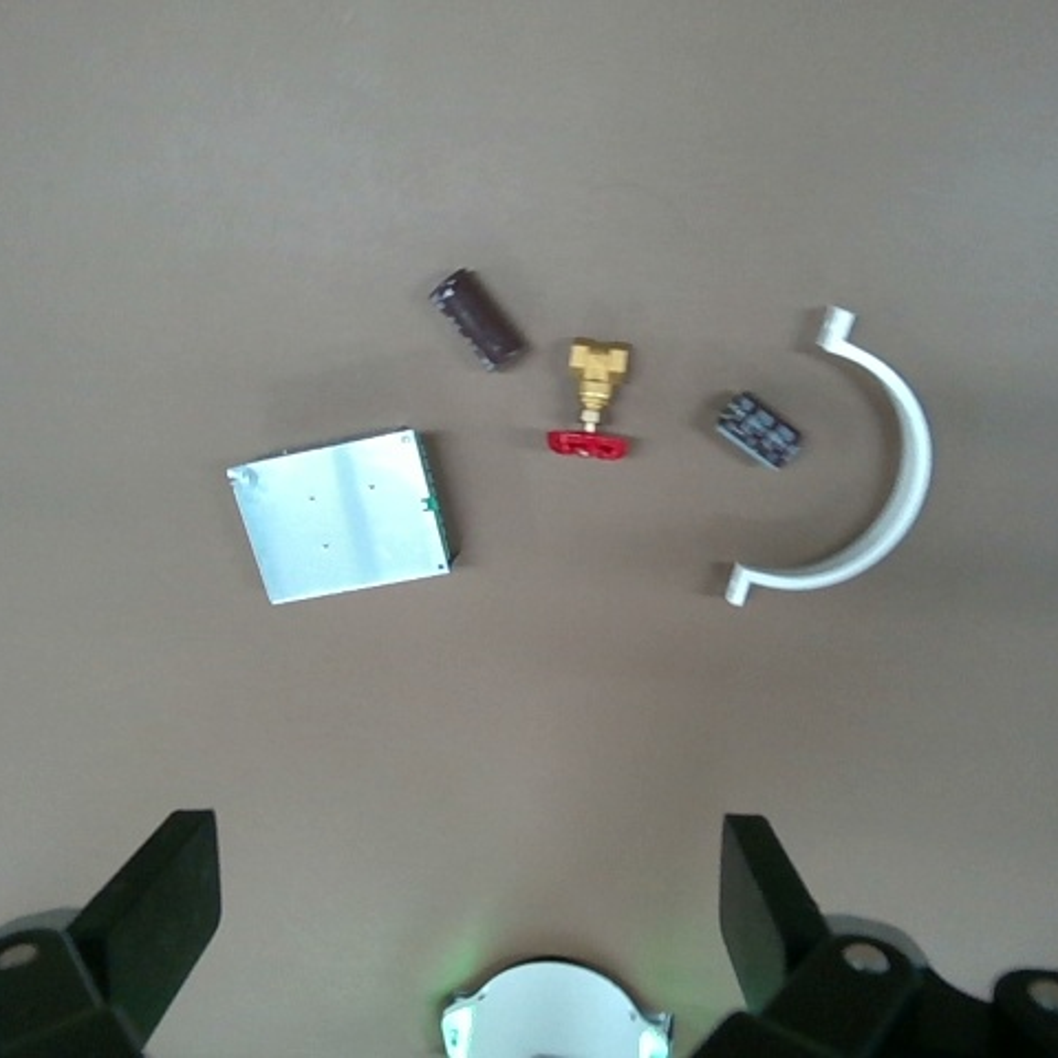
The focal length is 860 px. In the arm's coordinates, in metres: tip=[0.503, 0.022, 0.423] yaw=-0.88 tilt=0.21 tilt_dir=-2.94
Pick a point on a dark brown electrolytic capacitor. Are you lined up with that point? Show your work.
Dark brown electrolytic capacitor: pixel (459, 296)
Where the gripper would land: (568, 460)
Error right in the image ≈ -0.066 m
Error up in the image ≈ 0.108 m
Image right, in the arm's axes = (cos(yaw), sin(yaw)) = (cos(-0.88), sin(-0.88)) = (0.637, -0.771)
Image up, in the arm's axes = (-sin(yaw), cos(yaw)) = (0.771, 0.637)
Move = error right · image right + error up · image up = -0.066 · (0.637, -0.771) + 0.108 · (0.771, 0.637) = (0.041, 0.120) m
Target = tip + move = (0.503, 0.022) + (0.041, 0.120) = (0.544, 0.142) m
Distance to move = √(0.041² + 0.120²) = 0.127 m
Lined up (within 0.02 m)? 0.127 ≥ 0.02, so no
